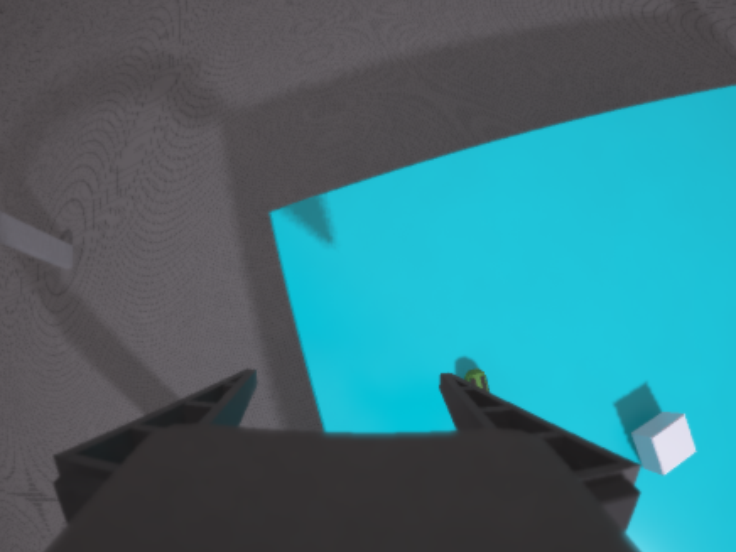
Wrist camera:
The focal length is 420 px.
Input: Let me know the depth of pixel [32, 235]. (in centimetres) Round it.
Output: 101
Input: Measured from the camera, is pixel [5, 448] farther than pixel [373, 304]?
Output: Yes.
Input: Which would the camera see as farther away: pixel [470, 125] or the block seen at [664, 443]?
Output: pixel [470, 125]
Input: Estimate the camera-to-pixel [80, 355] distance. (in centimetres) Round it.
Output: 110
